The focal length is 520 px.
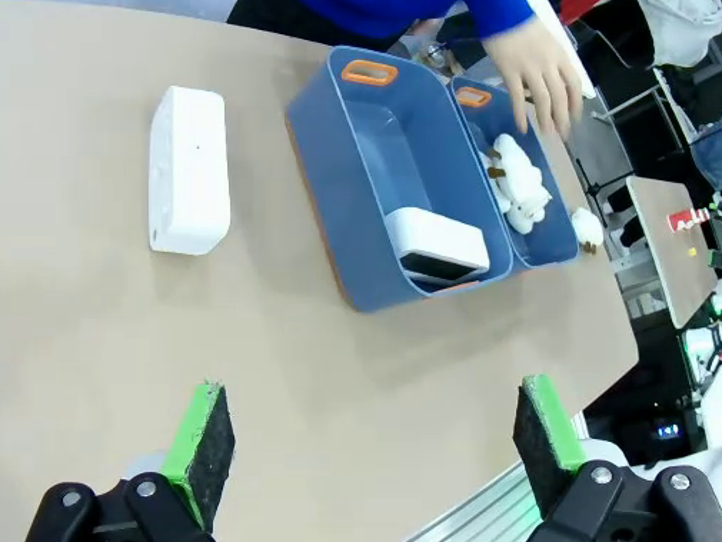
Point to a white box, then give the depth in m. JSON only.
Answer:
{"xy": [188, 168], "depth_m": 0.376}

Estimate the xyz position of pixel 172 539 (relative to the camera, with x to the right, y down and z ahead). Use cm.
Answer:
(-3.5, 4.9, 8.2)

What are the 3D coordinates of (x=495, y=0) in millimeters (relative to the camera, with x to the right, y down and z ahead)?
(159, -321, 545)

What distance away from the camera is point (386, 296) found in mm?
482

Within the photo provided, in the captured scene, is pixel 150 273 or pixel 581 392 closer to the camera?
pixel 150 273

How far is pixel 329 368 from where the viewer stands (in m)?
0.492

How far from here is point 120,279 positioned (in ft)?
1.271

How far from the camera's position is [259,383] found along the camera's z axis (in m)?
0.440

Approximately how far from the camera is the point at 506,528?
0.791m

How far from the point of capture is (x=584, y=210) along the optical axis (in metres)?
0.945

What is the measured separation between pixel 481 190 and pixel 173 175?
369 millimetres

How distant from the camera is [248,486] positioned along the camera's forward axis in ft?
1.313

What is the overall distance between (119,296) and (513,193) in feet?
1.698

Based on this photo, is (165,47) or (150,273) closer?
(150,273)

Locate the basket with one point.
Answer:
(376, 148)

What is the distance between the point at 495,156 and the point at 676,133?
3.835 m

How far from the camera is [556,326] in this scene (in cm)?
79.7

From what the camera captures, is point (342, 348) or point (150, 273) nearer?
point (150, 273)

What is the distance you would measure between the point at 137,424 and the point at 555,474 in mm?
342
